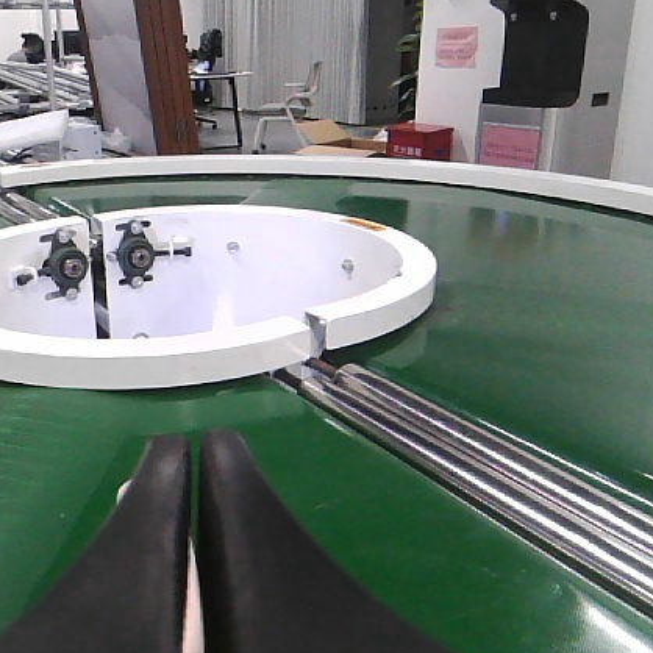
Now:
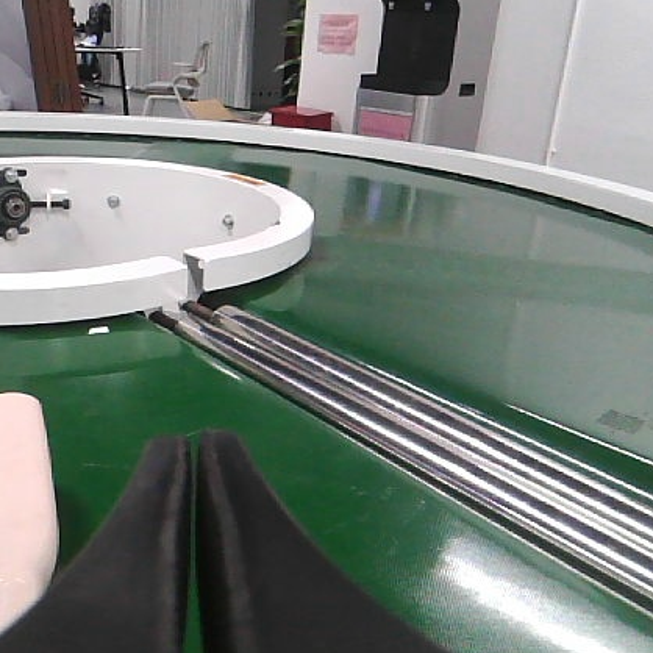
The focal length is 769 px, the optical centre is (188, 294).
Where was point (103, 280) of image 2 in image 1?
[229, 343]
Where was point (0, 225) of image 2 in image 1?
[127, 274]
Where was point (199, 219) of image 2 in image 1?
[318, 264]
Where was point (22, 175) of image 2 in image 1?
[146, 226]
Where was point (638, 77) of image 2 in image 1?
out of view
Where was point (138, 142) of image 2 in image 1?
[254, 181]
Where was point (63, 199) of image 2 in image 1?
[185, 247]
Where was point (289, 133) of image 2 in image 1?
[406, 165]
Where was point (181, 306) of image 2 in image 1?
[305, 363]
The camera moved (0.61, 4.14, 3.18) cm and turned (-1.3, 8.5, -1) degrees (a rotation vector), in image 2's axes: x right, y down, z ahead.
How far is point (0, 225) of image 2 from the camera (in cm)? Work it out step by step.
In image 1: (127, 274)
Lens distortion: small
Without the rotation = (127, 274) rotated by (1.3, -8.5, 1) degrees = (10, 254)
Shift in y = 254 − 225 = 29 px
Pixels from centre = 254 − 294 = -40 px
Depth = (focal length × move down − pixels from centre × move ahead) ÷ shift = (769 × 4.14 − (-40) × 3.18) ÷ 29 = (3183.66 − (-127.2)) ÷ 29 = 3310.86 ÷ 29 = 114.2 cm
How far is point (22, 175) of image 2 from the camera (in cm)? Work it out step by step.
In image 1: (146, 226)
Lens distortion: small
Without the rotation = (146, 226) rotated by (1.3, -8.5, 1) degrees = (31, 205)
Shift in y = 205 − 175 = 30 px
Pixels from centre = 205 − 294 = -89 px
Depth = (focal length × move down − pixels from centre × move ahead) ÷ shift = (769 × 4.14 − (-89) × 3.18) ÷ 30 = (3183.66 − (-283.02)) ÷ 30 = 3466.68 ÷ 30 = 115.6 cm
